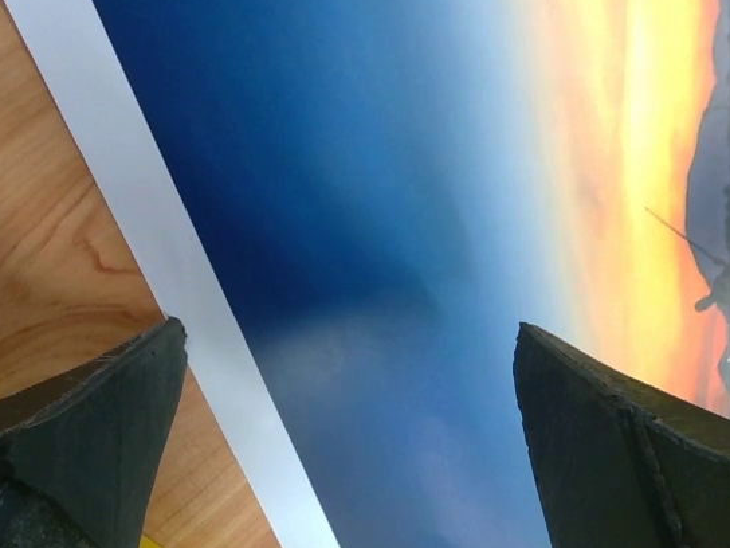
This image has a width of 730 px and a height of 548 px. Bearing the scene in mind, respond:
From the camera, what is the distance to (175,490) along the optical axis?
0.534ft

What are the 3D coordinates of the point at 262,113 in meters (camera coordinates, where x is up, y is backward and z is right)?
(0.039, -0.141, -0.025)

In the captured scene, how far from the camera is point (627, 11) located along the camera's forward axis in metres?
0.158

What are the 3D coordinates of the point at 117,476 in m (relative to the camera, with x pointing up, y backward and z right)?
(-0.038, -0.107, -0.046)

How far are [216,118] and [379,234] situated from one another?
5.2 cm

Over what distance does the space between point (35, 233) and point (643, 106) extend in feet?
0.546

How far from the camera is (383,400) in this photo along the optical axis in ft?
0.590

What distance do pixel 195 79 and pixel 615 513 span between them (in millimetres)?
122

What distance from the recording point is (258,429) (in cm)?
16.8

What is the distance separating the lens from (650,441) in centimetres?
8.5

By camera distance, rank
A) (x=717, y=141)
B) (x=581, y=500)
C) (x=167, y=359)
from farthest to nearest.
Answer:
(x=717, y=141) → (x=167, y=359) → (x=581, y=500)

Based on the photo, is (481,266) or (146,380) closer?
(146,380)

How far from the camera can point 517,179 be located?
166mm

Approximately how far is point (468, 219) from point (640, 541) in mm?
98

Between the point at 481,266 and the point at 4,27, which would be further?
the point at 481,266

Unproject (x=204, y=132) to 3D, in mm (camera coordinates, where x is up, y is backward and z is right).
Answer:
(34, -138, -39)

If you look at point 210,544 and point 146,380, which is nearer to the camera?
point 146,380

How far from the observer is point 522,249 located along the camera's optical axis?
17.5cm

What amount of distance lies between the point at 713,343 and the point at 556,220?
0.087m

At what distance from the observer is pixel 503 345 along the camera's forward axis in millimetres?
185

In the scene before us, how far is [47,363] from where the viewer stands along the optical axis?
0.140m

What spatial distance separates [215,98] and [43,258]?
0.055 metres

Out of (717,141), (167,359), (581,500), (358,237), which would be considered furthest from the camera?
(717,141)
